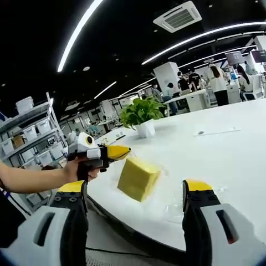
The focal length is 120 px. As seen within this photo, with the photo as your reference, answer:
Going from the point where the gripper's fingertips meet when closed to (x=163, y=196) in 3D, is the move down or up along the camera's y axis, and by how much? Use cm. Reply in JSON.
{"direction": "down", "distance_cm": 14.6}

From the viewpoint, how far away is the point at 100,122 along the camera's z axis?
5.637 m

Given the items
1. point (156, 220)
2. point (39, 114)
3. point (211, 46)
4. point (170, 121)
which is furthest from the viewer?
point (211, 46)

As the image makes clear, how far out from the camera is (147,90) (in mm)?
5502

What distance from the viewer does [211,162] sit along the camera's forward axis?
35.1 cm

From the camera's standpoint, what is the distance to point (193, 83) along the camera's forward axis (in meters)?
3.536

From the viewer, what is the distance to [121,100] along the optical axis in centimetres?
554.3

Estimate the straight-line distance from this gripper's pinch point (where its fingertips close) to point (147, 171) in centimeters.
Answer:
8.6

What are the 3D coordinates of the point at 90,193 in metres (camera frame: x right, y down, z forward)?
(-0.205, 0.288, 0.478)

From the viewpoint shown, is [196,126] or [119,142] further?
[119,142]

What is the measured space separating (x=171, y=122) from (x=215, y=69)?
2056mm

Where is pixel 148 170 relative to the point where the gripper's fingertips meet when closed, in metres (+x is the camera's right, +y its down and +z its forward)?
(0.016, 0.019, 0.084)

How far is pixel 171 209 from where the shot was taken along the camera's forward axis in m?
0.255

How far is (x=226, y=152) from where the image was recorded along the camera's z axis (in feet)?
1.130

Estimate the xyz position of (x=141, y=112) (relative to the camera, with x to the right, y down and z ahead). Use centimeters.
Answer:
(6.2, -14.6, 83.5)

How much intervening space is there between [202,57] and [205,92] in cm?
401.3

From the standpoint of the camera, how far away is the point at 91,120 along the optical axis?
18.609ft

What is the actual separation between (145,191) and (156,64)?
239.76 inches

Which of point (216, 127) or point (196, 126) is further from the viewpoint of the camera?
point (196, 126)

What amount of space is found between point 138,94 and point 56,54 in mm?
4203

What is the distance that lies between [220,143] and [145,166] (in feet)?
1.347

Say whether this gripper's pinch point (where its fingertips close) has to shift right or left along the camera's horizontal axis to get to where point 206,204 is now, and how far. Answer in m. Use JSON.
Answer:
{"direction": "right", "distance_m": 0.036}

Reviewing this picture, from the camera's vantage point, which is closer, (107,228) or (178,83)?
(107,228)

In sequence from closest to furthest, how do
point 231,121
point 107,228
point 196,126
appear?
point 107,228 < point 231,121 < point 196,126

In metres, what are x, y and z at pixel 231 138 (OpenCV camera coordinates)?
(0.452, 0.027, 0.396)

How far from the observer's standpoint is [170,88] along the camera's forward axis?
5.302 meters

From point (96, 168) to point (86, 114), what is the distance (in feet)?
19.201
